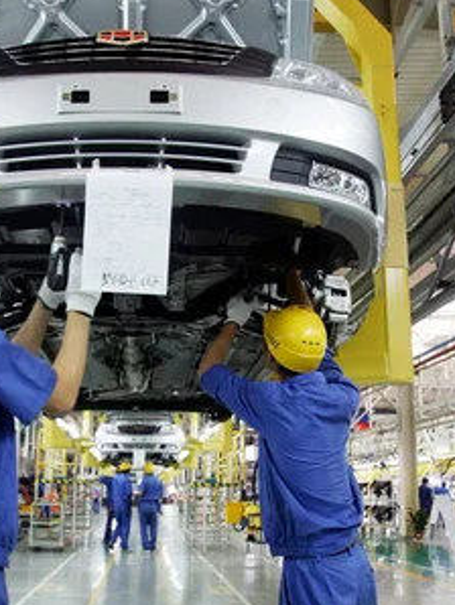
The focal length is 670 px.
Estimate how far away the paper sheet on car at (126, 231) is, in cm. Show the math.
Edge pixels: (128, 169), (128, 295)
True size ≈ 31.6 cm
Size in pixels = 295 - 169 = 126 px
Distance = focal length · true size / size in pixels = 670 · 31.6 / 126 = 168.0 cm
